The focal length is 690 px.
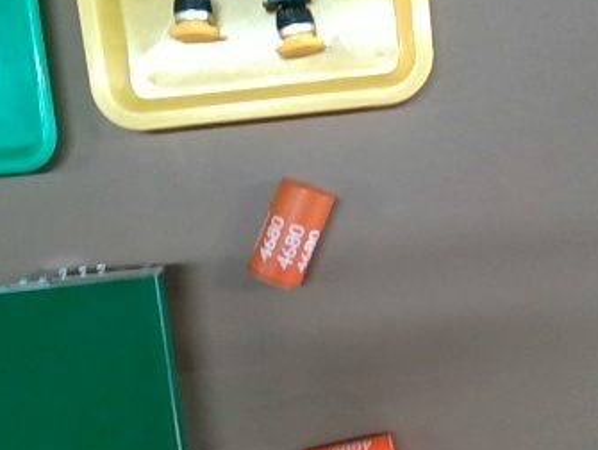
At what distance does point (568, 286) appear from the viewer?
56.4 cm

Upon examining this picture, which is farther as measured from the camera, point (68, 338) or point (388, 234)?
point (388, 234)

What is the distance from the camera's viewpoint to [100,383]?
0.537 m

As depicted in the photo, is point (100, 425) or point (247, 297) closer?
point (100, 425)

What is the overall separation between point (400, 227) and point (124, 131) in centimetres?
23.9

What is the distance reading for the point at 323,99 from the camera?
54.0 centimetres

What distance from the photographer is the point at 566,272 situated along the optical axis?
0.562 meters

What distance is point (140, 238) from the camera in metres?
0.587

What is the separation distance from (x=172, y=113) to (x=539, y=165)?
11.74 inches

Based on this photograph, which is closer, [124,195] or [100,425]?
[100,425]

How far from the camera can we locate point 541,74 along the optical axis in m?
0.543

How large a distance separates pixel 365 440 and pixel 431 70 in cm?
31.4

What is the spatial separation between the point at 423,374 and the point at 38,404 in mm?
308

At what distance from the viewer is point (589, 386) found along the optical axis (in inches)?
22.58

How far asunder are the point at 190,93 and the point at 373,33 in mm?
156

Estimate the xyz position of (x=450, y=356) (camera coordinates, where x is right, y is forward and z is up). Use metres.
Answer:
(0.130, 0.580, -0.112)

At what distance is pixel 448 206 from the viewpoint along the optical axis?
563 mm

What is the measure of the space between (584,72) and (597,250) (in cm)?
14.7

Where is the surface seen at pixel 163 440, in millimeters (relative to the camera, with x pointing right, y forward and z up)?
(-104, 540, -166)

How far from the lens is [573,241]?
55.9 centimetres

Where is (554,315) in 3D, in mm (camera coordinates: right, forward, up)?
(216, 568, -76)
